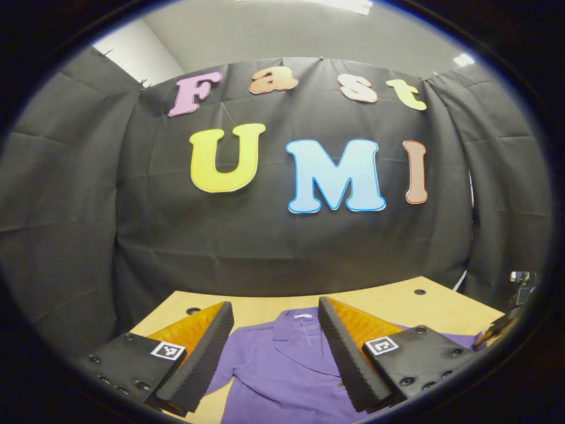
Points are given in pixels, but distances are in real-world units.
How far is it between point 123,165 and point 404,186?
1.557 m

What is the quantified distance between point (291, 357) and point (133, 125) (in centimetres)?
152.3

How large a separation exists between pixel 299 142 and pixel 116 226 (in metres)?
1.138

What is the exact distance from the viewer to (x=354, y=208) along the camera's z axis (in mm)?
760

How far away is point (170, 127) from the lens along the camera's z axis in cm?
80.9

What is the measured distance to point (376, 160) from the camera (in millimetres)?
782

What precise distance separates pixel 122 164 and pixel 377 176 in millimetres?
1411

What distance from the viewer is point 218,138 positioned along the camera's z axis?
79.9 centimetres

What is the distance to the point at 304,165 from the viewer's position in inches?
30.23

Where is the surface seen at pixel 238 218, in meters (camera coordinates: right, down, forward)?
(-0.190, 0.030, 0.789)

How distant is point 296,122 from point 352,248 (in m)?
0.704

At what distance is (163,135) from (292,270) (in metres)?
1.042

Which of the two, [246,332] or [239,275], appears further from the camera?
[239,275]

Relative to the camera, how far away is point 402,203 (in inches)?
30.73

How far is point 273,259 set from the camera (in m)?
0.787

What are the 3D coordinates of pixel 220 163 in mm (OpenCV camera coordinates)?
(-280, -255, 807)

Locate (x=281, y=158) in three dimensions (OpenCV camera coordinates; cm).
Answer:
(-0.5, -26.7, 79.2)

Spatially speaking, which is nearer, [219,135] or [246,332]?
[246,332]

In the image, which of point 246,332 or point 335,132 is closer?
point 246,332

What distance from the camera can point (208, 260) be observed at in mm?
785

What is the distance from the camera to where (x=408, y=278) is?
30.87 inches
